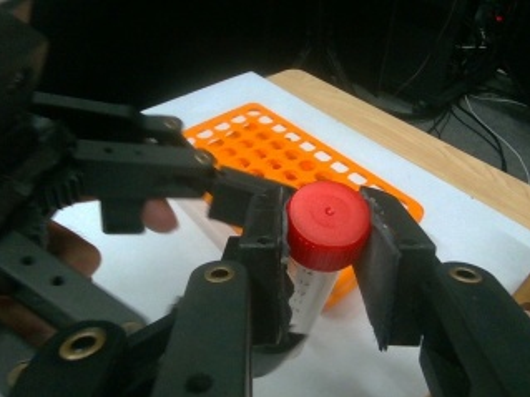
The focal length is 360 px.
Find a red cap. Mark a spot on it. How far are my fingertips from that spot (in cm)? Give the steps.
Where the fingertips would meet: at (313, 219), depth: about 11.2 cm
Red cap: at (326, 210), depth: about 9.3 cm
Ahead = object depth - fingertip depth = 9.3 - 11.2 = -1.9 cm
Right of the fingertips: about 0.2 cm
Down from the fingertips: about -0.4 cm
Straight-line distance = sqrt(ahead^2 + right^2 + down^2) = sqrt((-1.9)^2 + 0.2^2 + (-0.4)^2) = 2.0 cm
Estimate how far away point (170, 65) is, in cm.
114.3
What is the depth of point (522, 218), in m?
0.392
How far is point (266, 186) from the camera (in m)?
0.145
